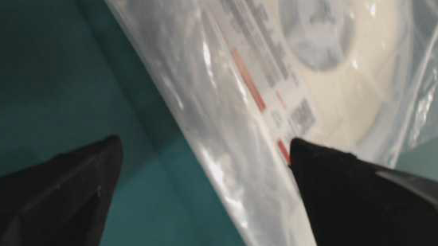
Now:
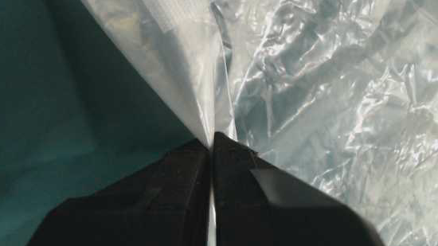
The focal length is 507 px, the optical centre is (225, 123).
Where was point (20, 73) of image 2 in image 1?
[54, 2]
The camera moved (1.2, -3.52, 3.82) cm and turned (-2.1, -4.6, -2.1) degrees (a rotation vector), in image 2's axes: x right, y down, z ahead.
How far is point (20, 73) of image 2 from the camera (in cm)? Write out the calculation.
Same point in image 1: (54, 2)
Lens distortion: small
Without the rotation = (54, 2) rotated by (2.1, 4.6, 2.1) degrees = (102, -20)
Parallax in y = -20 − 73 = -93 px
Pixels from centre = -20 − 123 = -143 px
Depth = (focal length × move down − pixels from centre × move ahead) ÷ parallax = (507 × (-3.52) − (-143) × 3.82) ÷ (-93) = (-1784.64 − (-546.26)) ÷ (-93) = -1238.38 ÷ (-93) = 13.3 cm
